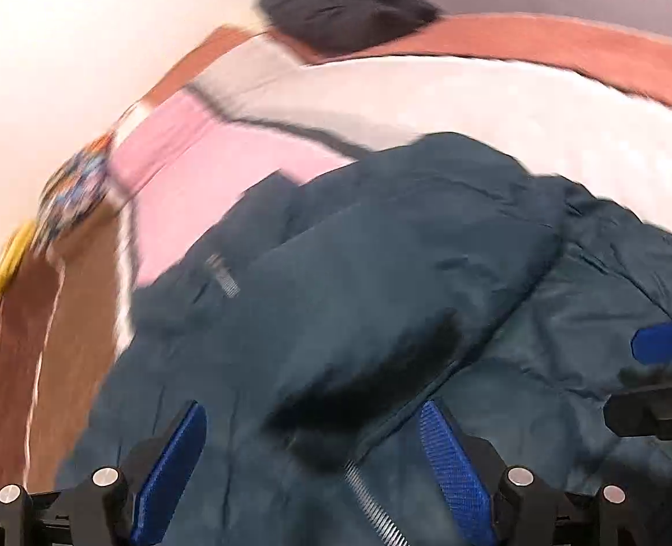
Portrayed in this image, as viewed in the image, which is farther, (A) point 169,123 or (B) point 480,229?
(A) point 169,123

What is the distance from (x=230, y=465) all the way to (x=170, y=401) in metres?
0.096

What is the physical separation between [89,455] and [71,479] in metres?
0.038

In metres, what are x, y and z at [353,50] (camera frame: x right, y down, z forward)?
(0.057, -0.615, 0.845)

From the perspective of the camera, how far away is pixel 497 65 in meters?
0.454

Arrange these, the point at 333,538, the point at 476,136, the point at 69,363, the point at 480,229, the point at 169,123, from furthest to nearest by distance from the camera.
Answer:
1. the point at 169,123
2. the point at 69,363
3. the point at 476,136
4. the point at 480,229
5. the point at 333,538

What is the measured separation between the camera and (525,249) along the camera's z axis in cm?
20.3

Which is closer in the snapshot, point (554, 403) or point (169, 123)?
point (554, 403)

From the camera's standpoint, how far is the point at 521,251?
20.3 centimetres

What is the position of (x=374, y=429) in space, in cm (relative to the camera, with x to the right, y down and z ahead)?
(2.2, 8.5, 18.2)

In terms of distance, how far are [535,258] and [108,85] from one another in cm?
155.5

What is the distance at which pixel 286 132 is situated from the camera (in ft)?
1.933

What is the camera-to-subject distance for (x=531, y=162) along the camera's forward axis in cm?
29.5

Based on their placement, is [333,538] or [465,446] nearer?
[465,446]

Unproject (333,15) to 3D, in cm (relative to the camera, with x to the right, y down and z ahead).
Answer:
(0.8, -71.7, 80.2)

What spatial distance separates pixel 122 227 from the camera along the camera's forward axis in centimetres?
73.4

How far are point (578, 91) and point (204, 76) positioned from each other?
42.59 inches

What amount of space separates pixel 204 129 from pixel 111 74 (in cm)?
63.8

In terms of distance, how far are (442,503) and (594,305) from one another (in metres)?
0.145

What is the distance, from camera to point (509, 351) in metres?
0.182

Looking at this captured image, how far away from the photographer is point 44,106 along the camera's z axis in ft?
3.131

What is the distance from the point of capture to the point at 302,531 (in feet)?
0.516

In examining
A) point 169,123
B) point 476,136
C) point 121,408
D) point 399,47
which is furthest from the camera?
point 169,123
